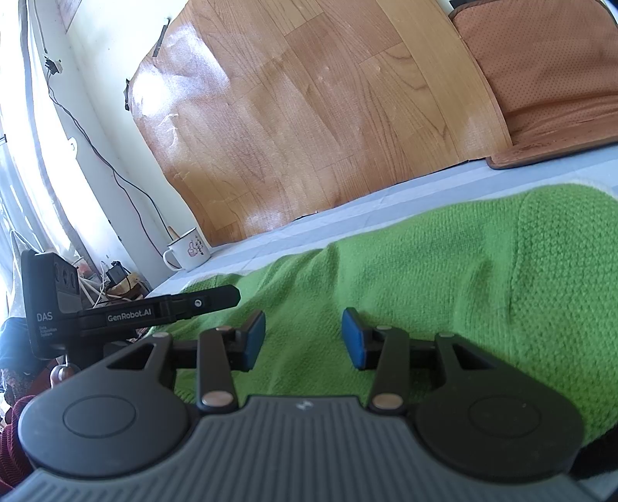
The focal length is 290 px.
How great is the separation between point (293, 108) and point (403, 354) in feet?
1.333

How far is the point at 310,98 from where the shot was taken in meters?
0.375

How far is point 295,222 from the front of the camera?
504 mm

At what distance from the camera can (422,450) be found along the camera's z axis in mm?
40

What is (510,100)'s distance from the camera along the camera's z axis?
0.806 feet

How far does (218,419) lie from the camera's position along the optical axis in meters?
0.050

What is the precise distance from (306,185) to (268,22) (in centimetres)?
27.8

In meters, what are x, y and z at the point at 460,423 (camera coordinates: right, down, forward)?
(0.032, 0.034, 0.045)

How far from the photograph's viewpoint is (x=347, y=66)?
0.324 meters

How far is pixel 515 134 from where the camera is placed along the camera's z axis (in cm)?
26.4

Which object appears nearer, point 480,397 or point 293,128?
point 480,397

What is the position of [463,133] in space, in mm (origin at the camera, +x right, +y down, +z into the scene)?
(199, -155, 302)

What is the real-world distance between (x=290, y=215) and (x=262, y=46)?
0.299 metres

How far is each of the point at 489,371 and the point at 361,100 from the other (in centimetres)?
37.5

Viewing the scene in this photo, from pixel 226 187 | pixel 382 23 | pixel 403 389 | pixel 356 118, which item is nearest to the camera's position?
pixel 403 389

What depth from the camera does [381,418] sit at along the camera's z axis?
0.051m

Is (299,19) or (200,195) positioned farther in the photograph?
(200,195)

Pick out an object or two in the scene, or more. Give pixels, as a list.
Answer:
- white enamel mug (187, 253)
